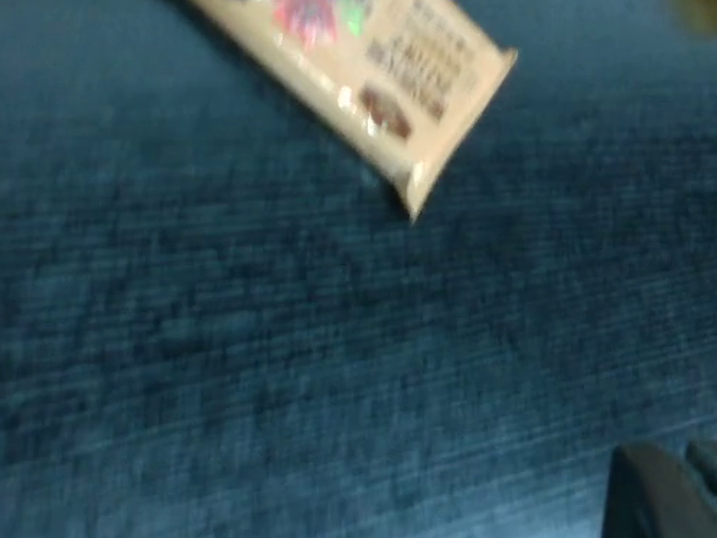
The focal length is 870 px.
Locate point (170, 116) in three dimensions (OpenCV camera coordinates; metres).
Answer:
(-0.053, -0.044, 0.249)

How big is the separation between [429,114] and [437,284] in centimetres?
5.5

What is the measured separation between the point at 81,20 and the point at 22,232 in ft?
0.200

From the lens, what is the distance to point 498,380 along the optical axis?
11.36 inches

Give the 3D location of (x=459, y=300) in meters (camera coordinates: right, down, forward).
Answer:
(0.033, 0.010, 0.285)

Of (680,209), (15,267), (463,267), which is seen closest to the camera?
(15,267)

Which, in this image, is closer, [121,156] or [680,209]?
[121,156]

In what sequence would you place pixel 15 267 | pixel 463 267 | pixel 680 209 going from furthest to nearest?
1. pixel 680 209
2. pixel 463 267
3. pixel 15 267

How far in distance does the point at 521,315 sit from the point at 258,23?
128 mm

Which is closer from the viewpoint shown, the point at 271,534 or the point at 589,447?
the point at 271,534

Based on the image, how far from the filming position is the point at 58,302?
231 mm

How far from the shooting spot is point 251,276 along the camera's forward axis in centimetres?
25.5

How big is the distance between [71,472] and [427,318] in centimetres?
11.7

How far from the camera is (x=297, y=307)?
0.260 meters

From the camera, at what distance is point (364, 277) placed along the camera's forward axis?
10.66 inches

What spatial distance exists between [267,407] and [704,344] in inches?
6.81

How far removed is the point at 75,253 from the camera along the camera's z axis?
0.767 ft

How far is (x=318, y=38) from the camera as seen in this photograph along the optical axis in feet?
0.831

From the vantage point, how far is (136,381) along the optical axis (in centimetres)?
23.8

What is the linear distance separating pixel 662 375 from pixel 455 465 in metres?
0.092

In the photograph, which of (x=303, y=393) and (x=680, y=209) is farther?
(x=680, y=209)

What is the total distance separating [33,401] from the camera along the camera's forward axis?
22.6cm

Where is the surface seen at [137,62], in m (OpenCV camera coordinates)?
(-0.062, -0.058, 0.246)
